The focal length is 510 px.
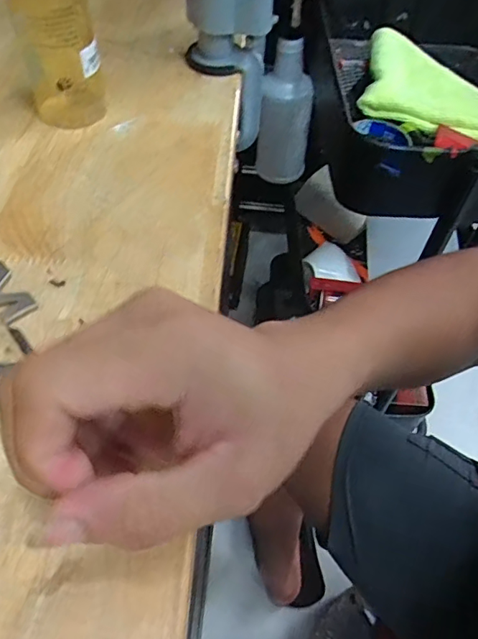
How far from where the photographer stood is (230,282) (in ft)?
4.211

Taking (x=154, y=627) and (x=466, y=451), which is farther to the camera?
(x=466, y=451)

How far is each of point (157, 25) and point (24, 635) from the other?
481mm

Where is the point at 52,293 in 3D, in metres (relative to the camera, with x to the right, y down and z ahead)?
(-0.103, -0.014, 0.282)

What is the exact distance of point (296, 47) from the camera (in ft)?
2.340

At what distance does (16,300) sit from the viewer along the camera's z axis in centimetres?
27.6

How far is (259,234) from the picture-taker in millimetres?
1436

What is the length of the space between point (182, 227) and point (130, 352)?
18.4 centimetres

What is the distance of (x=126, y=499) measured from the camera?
0.151 meters

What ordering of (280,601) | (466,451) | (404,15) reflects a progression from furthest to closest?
1. (466,451)
2. (280,601)
3. (404,15)

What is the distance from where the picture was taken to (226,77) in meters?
0.420

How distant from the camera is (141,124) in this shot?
0.384 metres

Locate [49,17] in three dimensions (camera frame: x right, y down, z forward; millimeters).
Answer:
(-118, -187, 322)

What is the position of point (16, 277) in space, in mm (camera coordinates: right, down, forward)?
(-125, -24, 288)

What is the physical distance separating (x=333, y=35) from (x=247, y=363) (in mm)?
769

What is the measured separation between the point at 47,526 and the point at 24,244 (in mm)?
201

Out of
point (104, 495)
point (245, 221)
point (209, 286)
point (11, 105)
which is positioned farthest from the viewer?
point (245, 221)

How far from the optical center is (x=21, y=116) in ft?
1.256

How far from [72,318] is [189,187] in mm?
126

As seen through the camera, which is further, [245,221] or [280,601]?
[245,221]

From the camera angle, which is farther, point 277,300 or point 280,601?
point 277,300

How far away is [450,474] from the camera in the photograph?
1.760 ft

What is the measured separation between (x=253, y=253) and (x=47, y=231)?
1.175 metres
